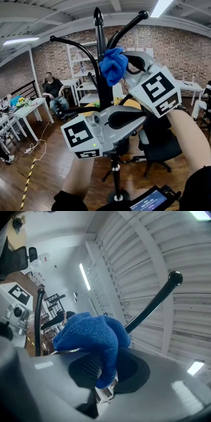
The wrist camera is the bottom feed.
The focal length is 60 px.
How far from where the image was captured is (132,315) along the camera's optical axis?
1925 mm

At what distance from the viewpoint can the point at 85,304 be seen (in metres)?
5.274

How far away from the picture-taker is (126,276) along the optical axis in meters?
1.413

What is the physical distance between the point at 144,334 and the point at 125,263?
85.29 inches

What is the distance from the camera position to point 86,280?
2.226 metres

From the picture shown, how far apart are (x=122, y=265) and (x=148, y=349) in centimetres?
292.6

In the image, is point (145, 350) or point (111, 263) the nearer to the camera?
point (111, 263)

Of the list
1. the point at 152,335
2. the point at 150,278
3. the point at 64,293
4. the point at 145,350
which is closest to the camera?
the point at 150,278

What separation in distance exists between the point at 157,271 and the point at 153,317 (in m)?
1.069

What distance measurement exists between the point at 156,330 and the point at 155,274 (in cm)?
136.1

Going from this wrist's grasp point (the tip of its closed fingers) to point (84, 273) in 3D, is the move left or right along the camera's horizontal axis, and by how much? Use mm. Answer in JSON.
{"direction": "left", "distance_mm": 865}

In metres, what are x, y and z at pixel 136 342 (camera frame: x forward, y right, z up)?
(2.378, 1.325, -1.143)

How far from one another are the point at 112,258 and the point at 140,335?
8.866 feet

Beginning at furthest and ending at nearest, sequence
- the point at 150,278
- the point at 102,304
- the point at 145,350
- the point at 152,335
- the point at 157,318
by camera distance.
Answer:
the point at 102,304, the point at 145,350, the point at 152,335, the point at 157,318, the point at 150,278

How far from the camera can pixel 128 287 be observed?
154.2 cm

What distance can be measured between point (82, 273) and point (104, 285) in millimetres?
1182

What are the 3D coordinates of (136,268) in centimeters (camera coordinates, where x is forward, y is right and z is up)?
(108.9, 66.8, 107.6)

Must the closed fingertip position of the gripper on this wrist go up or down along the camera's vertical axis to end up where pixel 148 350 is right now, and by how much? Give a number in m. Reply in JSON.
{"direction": "down", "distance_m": 1.300}

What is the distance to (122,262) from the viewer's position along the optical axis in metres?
1.268

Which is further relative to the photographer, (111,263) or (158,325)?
(111,263)

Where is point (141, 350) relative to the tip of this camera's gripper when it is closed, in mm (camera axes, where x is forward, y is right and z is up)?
(2211, 1556, -1463)

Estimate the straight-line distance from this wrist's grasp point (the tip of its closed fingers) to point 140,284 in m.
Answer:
1.575

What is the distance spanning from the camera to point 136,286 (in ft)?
4.351

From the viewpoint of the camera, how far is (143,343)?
2027 millimetres

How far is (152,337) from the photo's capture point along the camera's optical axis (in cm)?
154.7

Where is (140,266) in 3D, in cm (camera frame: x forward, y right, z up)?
(96.9, 72.1, 107.4)
